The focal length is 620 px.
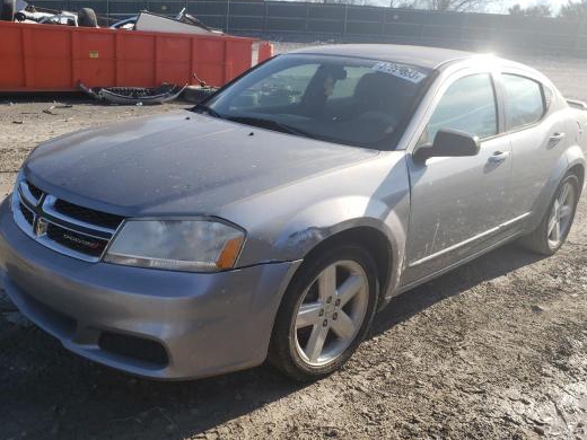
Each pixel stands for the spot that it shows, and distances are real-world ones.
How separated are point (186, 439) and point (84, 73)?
1217cm

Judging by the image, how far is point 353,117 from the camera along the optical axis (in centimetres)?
372

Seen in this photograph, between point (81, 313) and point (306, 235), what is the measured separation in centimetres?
103

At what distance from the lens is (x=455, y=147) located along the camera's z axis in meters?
3.39

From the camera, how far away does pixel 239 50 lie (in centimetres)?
1573

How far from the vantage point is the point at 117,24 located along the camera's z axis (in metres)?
16.1

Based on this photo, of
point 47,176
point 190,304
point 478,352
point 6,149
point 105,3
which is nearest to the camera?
point 190,304

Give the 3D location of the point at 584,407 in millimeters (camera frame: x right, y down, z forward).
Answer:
(1477, 956, 3200)

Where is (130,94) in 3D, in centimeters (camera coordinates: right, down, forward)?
(-365, -281, 1370)

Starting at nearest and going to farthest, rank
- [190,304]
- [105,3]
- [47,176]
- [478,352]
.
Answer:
[190,304] < [47,176] < [478,352] < [105,3]

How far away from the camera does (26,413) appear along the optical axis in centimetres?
271

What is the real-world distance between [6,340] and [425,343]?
237cm

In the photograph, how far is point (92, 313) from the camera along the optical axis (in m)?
2.57

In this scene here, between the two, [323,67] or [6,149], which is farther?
[6,149]

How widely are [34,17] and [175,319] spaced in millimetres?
14751

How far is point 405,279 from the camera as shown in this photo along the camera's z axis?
3599 millimetres

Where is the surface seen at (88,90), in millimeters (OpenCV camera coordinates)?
(-4411, -2783, 13163)

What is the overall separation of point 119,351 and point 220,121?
1.77 metres

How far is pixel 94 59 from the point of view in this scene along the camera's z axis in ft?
44.1

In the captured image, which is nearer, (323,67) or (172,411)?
(172,411)

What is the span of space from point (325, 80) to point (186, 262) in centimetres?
200

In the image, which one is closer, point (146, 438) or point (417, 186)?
point (146, 438)

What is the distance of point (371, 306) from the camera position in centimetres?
335
